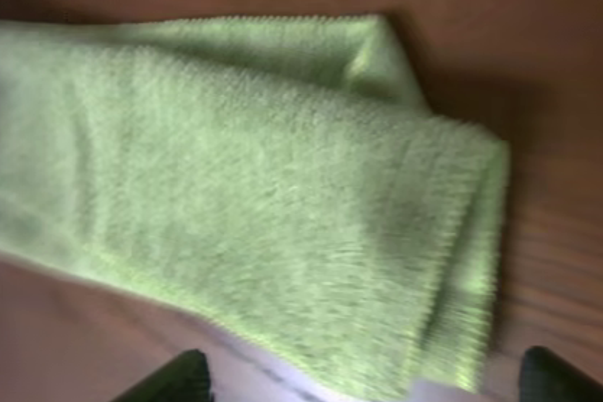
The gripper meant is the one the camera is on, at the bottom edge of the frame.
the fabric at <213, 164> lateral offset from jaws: Left 2 inches.
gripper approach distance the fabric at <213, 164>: 3 inches.
